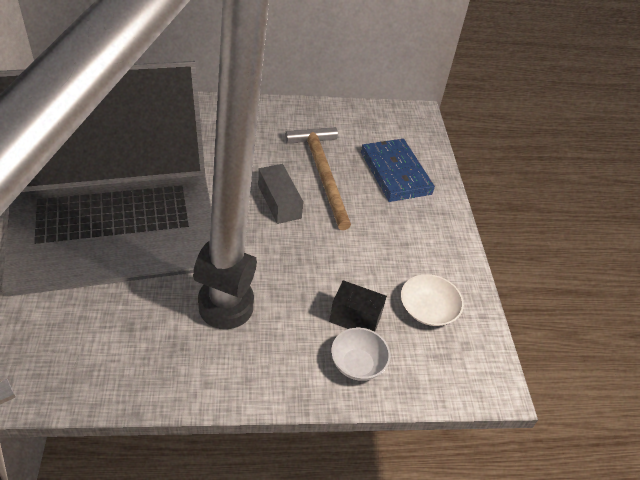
The distance between the lens and the block at x=280, y=193 is 1.20 m.
Of pixel x=283, y=221 and pixel x=370, y=72, the one farther from the camera is pixel x=370, y=72.
The straight-line distance between the box at x=397, y=170 and the block at x=280, y=193 is 0.26 m.
For the box at x=397, y=170 versus pixel x=129, y=40, the deeper object is the box at x=397, y=170.
Along the camera's viewing axis, the laptop at x=116, y=190 is 1.21 m out.
